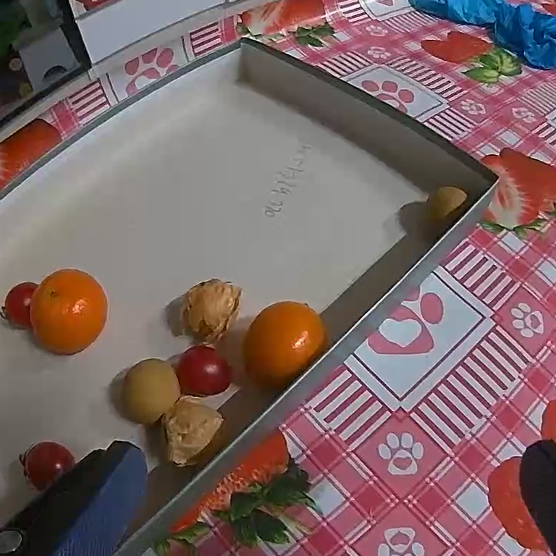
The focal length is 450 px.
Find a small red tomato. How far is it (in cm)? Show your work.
Location: (203, 371)
Edges: (203, 345), (203, 395)
Size in pixels = 395 - 345 = 50 px
Actual size ≈ 2.1 cm
Distance from the camera = focal length · actual size / size in pixels = 450 · 2.1 / 50 = 18.9 cm
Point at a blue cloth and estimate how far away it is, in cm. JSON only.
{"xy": [541, 38], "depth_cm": 32.8}
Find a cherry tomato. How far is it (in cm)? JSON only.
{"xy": [18, 299], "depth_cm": 18.9}
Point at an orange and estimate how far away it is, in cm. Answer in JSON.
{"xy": [71, 305], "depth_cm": 17.7}
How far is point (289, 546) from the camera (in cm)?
16.6
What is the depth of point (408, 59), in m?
0.32
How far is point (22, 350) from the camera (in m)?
0.20
